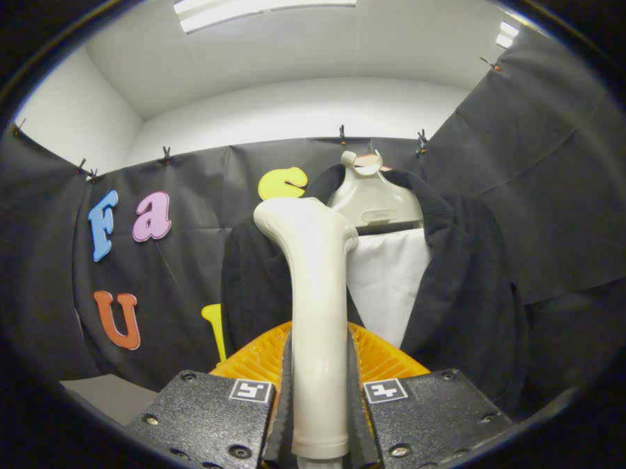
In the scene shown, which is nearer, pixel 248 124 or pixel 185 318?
pixel 185 318

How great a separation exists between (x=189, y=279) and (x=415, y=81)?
216.3 centimetres

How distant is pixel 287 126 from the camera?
1030 millimetres

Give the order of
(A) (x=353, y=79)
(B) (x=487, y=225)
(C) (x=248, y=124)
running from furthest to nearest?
1. (A) (x=353, y=79)
2. (C) (x=248, y=124)
3. (B) (x=487, y=225)

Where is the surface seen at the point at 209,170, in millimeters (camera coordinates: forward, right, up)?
(835, -435, 301)

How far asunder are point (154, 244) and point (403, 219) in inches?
34.04

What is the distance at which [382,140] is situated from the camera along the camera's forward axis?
0.922 metres

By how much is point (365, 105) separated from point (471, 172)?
0.903m

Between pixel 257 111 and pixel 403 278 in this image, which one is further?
pixel 257 111

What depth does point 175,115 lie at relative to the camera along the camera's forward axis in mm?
1073

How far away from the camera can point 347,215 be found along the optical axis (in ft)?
1.064

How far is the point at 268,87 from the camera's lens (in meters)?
1.162

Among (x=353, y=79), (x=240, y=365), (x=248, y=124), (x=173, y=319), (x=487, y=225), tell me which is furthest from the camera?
(x=353, y=79)

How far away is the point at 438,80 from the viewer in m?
1.218

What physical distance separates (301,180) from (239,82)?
113.1cm

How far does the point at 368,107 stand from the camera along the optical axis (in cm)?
112.8

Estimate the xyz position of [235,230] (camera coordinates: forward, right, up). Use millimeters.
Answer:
(355, -127, 8)

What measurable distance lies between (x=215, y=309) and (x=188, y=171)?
650 mm

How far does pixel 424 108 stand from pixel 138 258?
190.5cm

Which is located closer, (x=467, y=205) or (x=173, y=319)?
(x=467, y=205)

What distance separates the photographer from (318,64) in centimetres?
110.5

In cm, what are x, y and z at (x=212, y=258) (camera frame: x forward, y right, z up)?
(73.8, -35.7, -9.7)

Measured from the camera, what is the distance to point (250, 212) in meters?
0.797
